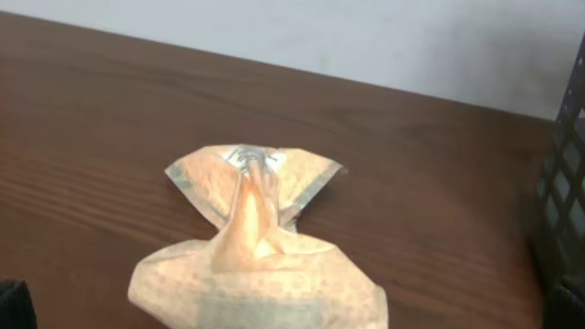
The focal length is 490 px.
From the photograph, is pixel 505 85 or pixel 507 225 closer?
pixel 507 225

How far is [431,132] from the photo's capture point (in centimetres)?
53.0

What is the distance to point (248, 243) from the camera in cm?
28.9

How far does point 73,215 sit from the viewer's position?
348 mm

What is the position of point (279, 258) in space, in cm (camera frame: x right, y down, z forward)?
(-0.8, 5.4, 28.6)

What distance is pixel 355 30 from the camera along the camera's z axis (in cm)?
58.0

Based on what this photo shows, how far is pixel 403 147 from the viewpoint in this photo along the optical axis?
49.7cm

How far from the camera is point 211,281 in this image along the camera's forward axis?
10.40 inches

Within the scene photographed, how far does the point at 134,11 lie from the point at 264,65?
0.185m

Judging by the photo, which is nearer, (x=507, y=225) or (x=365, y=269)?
(x=365, y=269)

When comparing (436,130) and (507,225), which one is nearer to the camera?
(507,225)

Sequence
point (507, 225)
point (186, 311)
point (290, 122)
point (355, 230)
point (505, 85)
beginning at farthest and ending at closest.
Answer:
1. point (505, 85)
2. point (290, 122)
3. point (507, 225)
4. point (355, 230)
5. point (186, 311)

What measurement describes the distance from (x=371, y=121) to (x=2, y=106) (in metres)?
0.371

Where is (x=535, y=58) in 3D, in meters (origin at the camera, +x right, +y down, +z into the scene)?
(0.275, -0.121, 0.562)

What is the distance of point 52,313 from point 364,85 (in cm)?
55.0

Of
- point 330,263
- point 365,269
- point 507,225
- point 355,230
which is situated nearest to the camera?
point 330,263

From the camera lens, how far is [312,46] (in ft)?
1.967

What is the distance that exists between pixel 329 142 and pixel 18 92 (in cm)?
31.7

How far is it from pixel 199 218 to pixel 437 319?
0.177 m

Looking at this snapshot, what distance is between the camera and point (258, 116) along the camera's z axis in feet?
1.655

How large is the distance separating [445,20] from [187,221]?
1.244 feet

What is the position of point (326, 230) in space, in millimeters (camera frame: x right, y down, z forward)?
(25, 49, 376)

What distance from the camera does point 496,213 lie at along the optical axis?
16.73 inches
